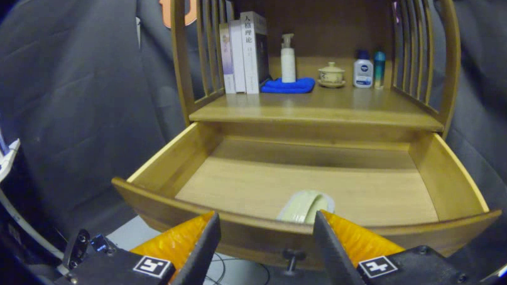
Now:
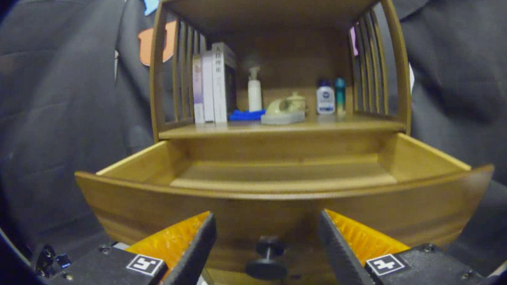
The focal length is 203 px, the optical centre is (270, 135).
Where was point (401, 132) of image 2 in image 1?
[437, 133]
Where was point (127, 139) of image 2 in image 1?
[157, 99]
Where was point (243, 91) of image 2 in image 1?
[276, 58]
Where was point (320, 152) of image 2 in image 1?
[353, 136]
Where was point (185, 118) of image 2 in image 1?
[215, 91]
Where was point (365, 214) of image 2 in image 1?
hidden
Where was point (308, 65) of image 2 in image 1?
[347, 34]
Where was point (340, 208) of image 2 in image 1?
hidden
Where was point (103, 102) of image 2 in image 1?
[128, 70]
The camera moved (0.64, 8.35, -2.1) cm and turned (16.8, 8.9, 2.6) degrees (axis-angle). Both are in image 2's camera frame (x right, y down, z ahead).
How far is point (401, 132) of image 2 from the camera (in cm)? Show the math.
Match in image 1: (437, 133)
Lens distortion: too large to triangulate
Depth by eye ≈ 36.2 cm
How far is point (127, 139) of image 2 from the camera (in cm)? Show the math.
Match in image 1: (157, 99)
Lens distortion: too large to triangulate
Depth by eye ≈ 98.2 cm
